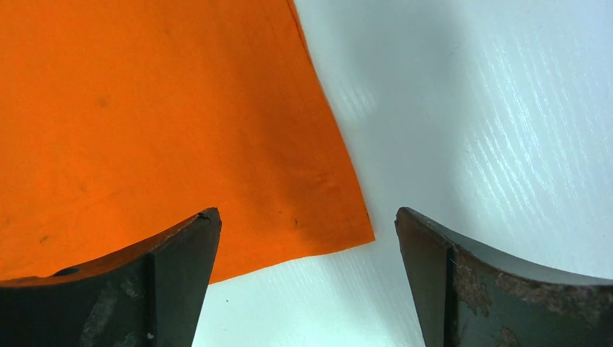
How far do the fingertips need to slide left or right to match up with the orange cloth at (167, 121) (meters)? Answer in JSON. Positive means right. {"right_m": -0.105}
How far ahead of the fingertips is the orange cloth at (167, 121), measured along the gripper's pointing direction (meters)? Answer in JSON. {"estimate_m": 0.095}
